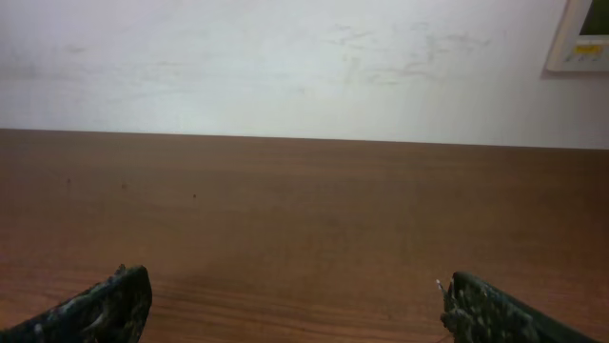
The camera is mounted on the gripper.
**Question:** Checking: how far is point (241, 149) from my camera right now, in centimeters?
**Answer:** about 60 centimeters

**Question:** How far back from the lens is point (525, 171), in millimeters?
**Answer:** about 503 millimeters

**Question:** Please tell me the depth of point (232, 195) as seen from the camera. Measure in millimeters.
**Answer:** about 454 millimeters

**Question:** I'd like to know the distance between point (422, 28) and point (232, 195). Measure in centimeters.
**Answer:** about 42 centimeters

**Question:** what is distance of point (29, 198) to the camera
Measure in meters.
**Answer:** about 0.45 meters

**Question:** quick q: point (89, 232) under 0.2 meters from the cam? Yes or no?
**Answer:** no

